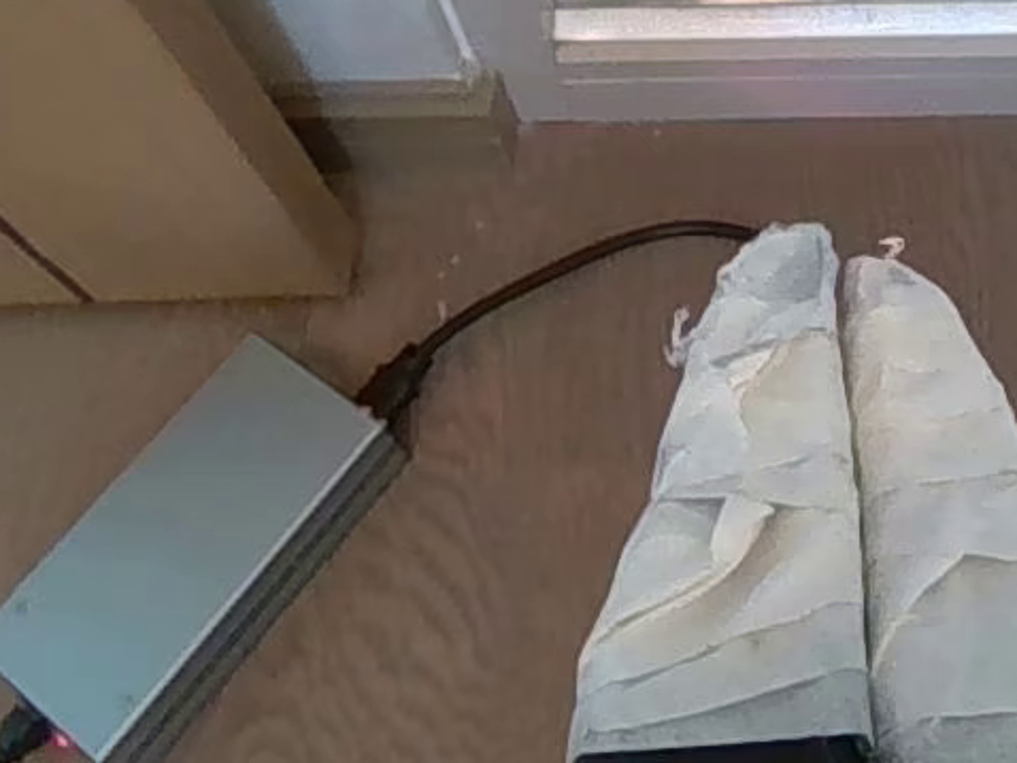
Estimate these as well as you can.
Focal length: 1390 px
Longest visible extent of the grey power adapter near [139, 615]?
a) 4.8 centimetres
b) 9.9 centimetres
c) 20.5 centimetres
c
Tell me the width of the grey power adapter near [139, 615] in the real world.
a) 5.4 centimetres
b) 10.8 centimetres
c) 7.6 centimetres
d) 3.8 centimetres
b
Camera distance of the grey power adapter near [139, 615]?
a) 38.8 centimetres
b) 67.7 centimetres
b
